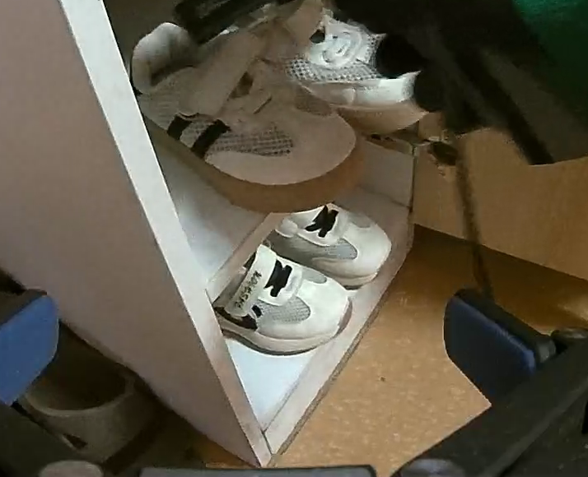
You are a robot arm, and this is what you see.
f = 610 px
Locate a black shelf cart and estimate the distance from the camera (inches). not found
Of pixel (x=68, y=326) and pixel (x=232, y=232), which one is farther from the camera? pixel (x=68, y=326)
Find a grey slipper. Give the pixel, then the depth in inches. (x=86, y=406), 19 inches
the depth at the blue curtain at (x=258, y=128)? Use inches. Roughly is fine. not found
